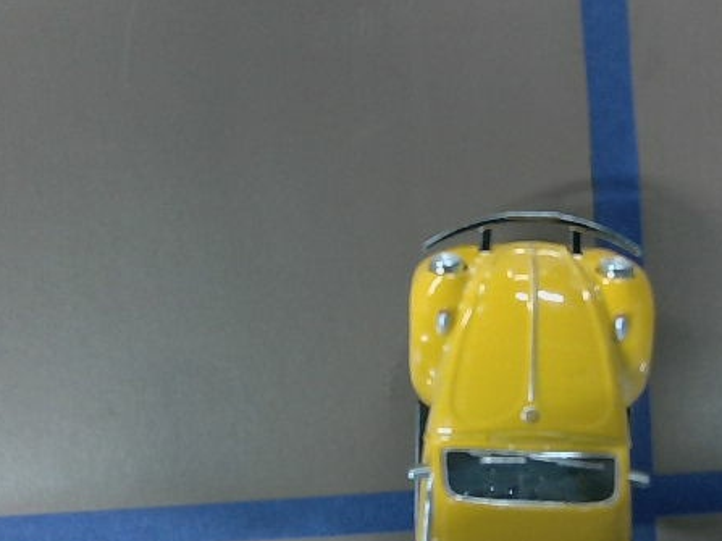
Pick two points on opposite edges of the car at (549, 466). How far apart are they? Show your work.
Actual size ~ 4.0 cm
Endpoints: (416, 466), (631, 467)
Apparent size = sqrt((631 - 416)**2 + (467 - 466)**2) = 215 px
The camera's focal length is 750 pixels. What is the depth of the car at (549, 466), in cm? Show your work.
Distance from the camera = focal length * actual size / apparent size = 750 * 4.0 / 215 = 14.0 cm
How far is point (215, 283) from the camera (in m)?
0.177
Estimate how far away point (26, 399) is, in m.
0.181
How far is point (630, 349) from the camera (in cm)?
13.9
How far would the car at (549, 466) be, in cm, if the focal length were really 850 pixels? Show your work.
Distance from the camera = focal length * actual size / apparent size = 850 * 4.0 / 215 = 15.8 cm
